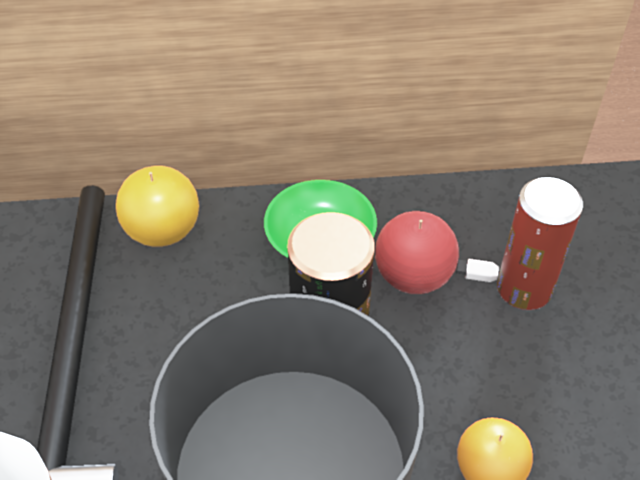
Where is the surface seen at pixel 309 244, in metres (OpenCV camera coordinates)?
(-0.009, 0.004, 0.747)

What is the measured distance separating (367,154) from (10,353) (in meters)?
0.687

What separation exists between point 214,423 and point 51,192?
70.9 cm

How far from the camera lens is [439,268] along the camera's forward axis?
804 millimetres

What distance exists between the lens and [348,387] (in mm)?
780

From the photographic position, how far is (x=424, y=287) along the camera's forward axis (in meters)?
0.814

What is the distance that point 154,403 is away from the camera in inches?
25.42

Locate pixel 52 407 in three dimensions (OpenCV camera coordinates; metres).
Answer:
(-0.226, 0.141, 0.744)

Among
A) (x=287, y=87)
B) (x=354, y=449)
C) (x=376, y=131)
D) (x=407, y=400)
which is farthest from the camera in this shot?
(x=376, y=131)

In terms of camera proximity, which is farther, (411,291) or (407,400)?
(411,291)

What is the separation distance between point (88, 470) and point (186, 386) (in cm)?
10.3

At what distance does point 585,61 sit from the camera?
1241 millimetres

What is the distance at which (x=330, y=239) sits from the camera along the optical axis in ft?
2.464

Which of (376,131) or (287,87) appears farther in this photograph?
(376,131)

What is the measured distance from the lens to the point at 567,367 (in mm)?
798

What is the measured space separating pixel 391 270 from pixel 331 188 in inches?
5.55

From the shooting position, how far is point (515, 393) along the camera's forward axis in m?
0.781

